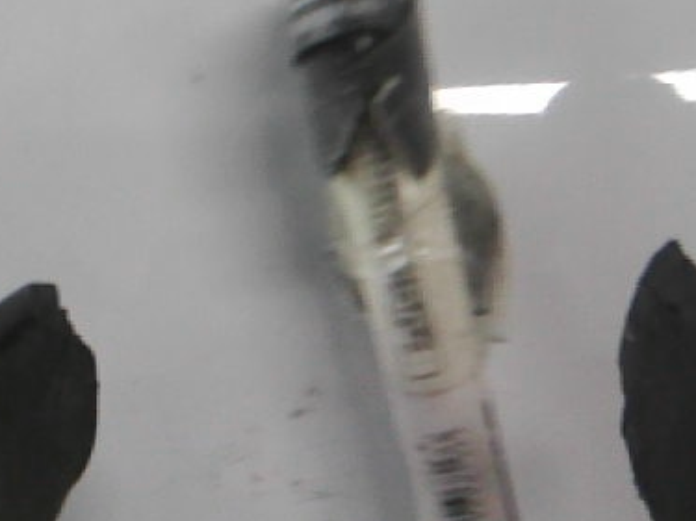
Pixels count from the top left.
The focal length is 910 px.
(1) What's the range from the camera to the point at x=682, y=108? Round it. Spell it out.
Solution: Sixteen centimetres
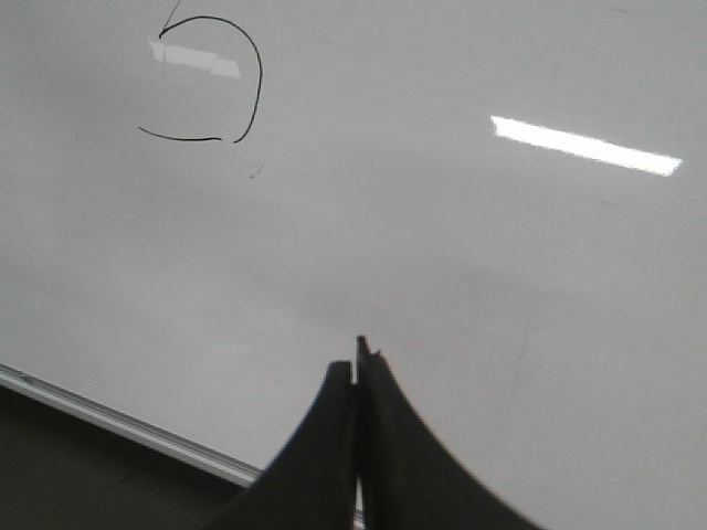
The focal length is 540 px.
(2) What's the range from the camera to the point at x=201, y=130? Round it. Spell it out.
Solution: Thirty-seven centimetres
